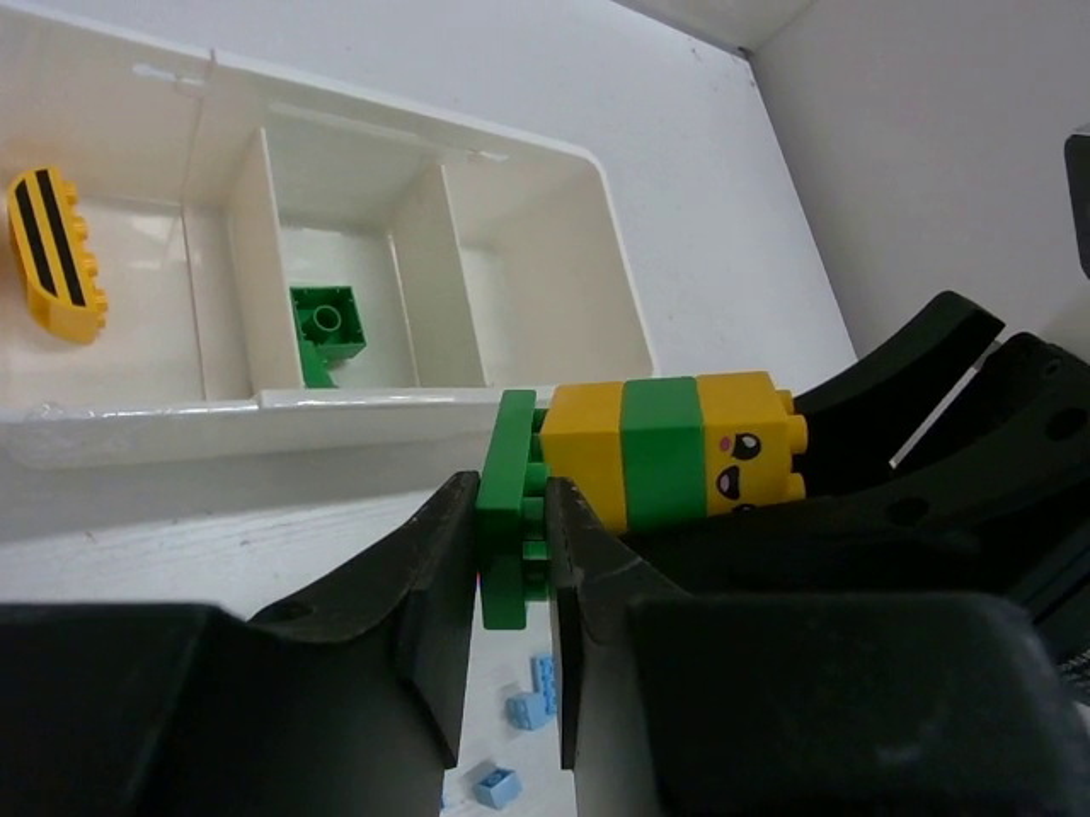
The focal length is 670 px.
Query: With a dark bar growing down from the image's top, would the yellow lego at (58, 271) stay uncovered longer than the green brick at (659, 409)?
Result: No
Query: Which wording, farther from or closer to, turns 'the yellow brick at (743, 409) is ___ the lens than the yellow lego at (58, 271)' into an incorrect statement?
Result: Farther from
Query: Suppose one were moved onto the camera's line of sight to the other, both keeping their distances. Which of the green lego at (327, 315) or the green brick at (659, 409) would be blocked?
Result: The green lego
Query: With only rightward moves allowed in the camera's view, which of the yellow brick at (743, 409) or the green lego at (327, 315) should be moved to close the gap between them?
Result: The green lego
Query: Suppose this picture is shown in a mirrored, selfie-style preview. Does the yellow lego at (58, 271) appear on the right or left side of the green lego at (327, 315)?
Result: Right
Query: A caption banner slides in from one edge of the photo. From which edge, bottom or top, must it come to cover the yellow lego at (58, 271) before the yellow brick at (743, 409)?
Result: Top
